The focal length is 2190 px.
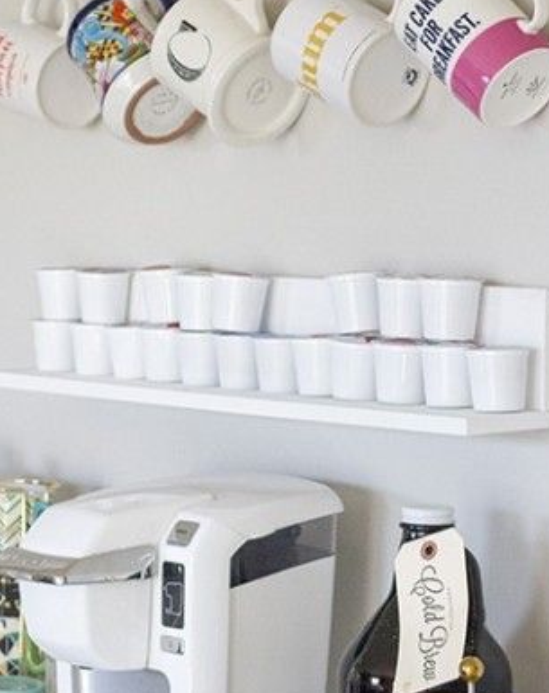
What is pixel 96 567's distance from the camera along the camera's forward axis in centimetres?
186

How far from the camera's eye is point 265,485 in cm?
199

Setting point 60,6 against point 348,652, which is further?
point 60,6

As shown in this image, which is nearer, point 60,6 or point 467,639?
point 467,639

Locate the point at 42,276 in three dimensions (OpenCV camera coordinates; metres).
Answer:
(-0.24, -0.07, 2.23)

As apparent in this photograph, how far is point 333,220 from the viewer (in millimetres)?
2032

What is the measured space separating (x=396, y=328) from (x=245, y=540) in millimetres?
224

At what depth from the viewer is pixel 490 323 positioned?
6.13ft

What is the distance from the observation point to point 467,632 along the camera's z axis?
5.75 feet

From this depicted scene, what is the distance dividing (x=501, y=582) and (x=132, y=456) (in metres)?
0.51

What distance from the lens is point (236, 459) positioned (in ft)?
7.06

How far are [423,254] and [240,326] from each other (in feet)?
0.64

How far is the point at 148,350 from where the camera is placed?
2.10m

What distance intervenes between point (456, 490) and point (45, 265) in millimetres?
614

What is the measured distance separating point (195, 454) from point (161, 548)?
0.33m

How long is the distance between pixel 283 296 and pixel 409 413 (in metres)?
0.28

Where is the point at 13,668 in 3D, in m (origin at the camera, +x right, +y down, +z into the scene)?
(-0.26, 0.33, 2.20)

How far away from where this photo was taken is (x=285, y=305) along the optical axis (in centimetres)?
205

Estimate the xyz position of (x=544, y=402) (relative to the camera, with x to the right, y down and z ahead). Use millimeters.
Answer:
(224, 46, 1824)

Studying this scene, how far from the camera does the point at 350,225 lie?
2017 mm

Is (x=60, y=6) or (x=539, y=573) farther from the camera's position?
(x=60, y=6)
